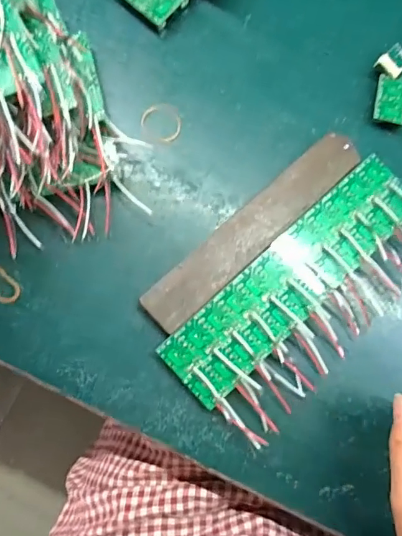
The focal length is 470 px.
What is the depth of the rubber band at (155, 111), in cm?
36.4
